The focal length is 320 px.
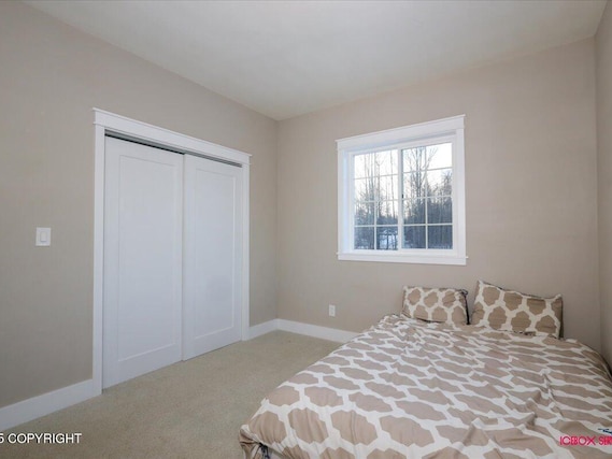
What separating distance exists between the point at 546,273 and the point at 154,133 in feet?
11.5

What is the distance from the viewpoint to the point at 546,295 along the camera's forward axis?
256cm

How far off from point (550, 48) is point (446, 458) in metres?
3.07

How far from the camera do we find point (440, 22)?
2.29 metres

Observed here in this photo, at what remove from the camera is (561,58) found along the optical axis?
2.54 metres

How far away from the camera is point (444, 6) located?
2134mm

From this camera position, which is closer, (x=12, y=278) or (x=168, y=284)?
(x=12, y=278)

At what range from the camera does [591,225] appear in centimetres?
242

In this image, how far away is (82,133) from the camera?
239 centimetres

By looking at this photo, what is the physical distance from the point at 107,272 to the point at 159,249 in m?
0.48

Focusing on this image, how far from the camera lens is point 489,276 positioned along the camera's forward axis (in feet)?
9.16

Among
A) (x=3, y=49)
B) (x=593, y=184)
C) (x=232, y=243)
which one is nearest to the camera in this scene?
(x=3, y=49)

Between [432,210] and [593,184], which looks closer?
[593,184]

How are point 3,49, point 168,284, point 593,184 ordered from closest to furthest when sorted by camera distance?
point 3,49
point 593,184
point 168,284

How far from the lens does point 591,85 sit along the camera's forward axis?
2.44 meters

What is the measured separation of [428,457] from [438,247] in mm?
2242

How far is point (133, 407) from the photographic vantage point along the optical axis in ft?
7.29

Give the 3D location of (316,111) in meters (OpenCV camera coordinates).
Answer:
(0.13, -1.43, 3.86)

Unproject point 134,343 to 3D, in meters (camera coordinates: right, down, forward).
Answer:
(-1.46, 0.97, 2.73)

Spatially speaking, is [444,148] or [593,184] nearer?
[593,184]

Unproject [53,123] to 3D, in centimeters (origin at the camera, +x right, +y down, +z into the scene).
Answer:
(-176, -74, 224)

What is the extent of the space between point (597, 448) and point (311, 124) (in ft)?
11.8

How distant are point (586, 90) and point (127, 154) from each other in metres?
3.70
